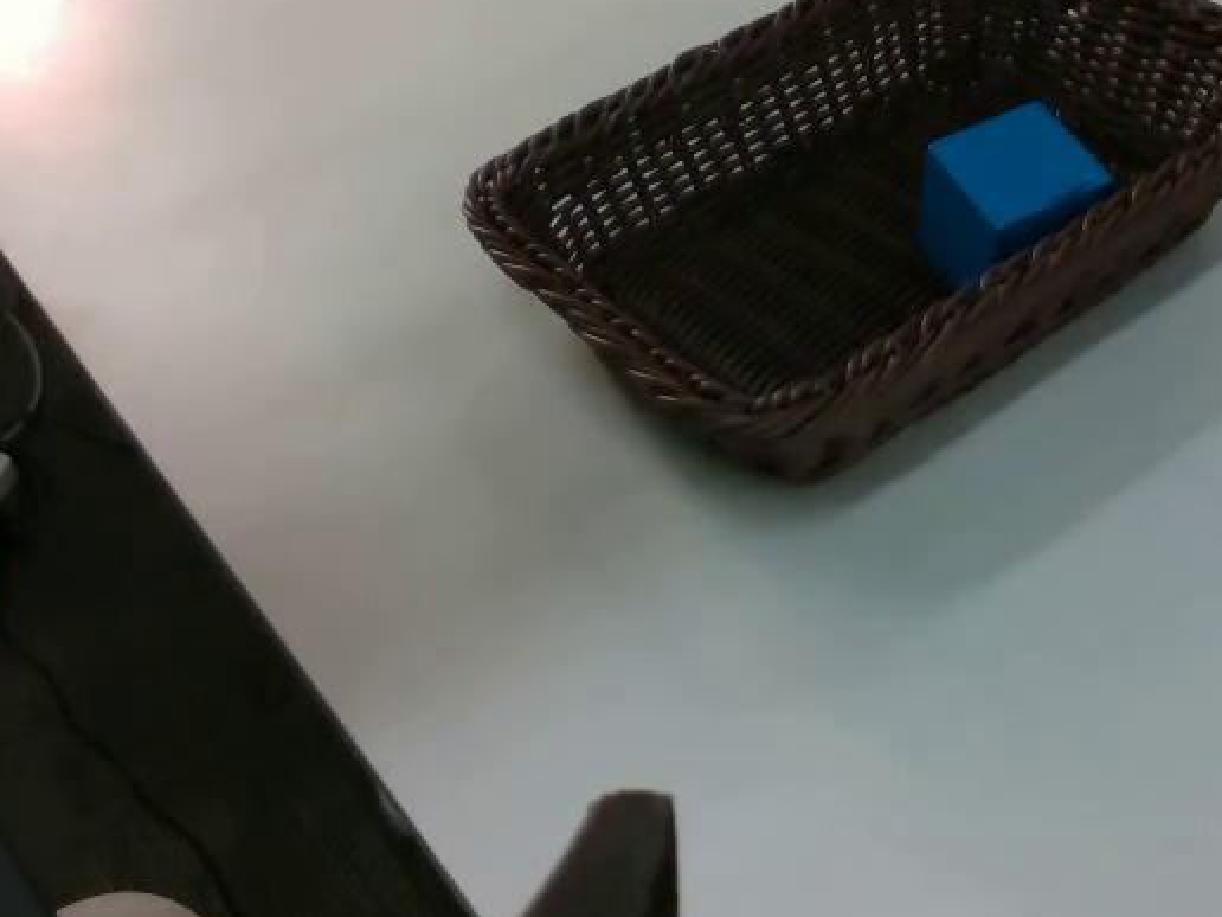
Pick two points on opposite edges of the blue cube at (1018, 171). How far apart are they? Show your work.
Actual span ≈ 6.7 cm
Edges: (919, 233), (1074, 137)
Apparent span = √((1074 − 919)² + (233 − 137)²) = 182 px
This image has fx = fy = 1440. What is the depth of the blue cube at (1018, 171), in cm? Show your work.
Distance from the camera = focal length × actual span / apparent span = 1440 × 6.7 / 182 = 53.0 cm
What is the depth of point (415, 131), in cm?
66.9
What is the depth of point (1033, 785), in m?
0.431
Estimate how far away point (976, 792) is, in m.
0.430
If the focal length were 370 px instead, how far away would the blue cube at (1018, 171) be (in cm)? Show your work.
Distance from the camera = focal length × actual span / apparent span = 370 × 6.7 / 182 = 13.6 cm
